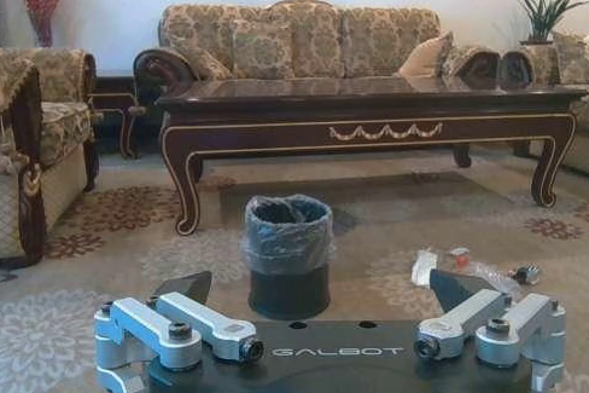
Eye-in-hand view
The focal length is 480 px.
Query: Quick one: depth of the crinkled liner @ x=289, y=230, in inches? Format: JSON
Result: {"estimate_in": 46.2}
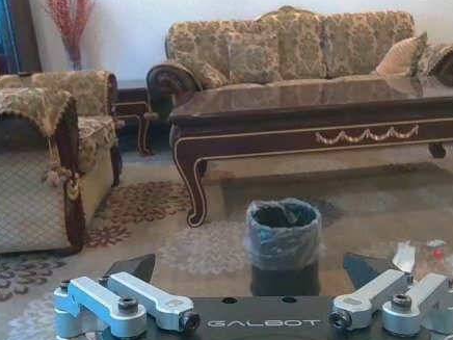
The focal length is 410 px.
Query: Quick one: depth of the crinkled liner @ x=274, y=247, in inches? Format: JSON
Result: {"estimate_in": 47.4}
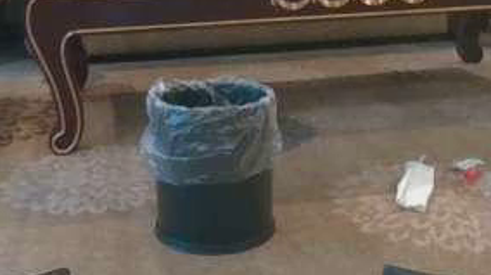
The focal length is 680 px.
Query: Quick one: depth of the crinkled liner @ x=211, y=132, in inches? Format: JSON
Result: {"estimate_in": 44.8}
